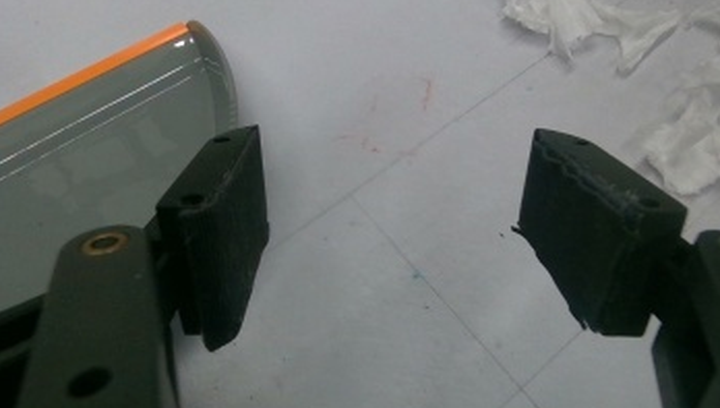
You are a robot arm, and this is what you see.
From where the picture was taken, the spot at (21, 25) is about 24.8 cm away.
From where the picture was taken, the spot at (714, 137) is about 17.8 cm away.
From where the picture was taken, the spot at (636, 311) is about 8.2 cm away.
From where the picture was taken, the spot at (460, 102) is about 20.0 cm away.
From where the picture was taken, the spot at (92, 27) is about 24.3 cm away.
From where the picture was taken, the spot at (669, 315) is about 7.4 cm away.
